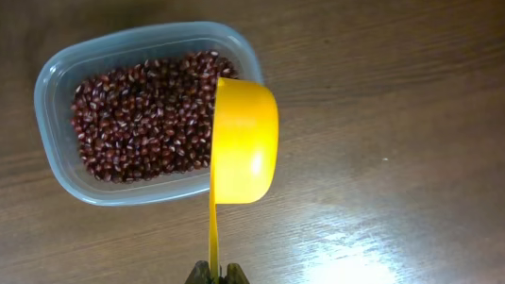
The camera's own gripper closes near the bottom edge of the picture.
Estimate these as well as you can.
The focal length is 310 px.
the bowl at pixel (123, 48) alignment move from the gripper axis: left 7.0 cm and up 5.7 cm
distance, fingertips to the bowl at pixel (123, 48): 18.1 cm
